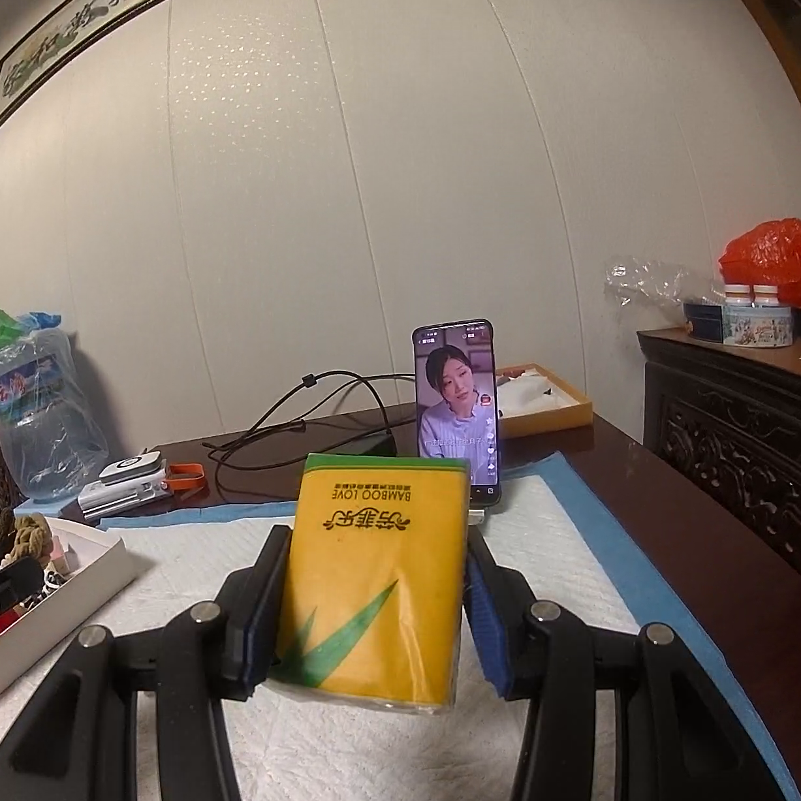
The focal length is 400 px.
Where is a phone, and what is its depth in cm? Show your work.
Location: (456, 402)
Opposite edges: (417, 416), (497, 412)
Apparent span = sqrt((497 - 417)**2 + (416 - 412)**2) = 80 px
Physical span ~ 7.1 cm
Depth = focal length * physical span / apparent span = 400 * 7.1 / 80 = 35.5 cm
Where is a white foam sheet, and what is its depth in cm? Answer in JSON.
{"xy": [314, 767], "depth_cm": 13.9}
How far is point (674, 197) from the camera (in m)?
0.580
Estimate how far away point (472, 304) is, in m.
0.723
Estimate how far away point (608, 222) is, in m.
0.631
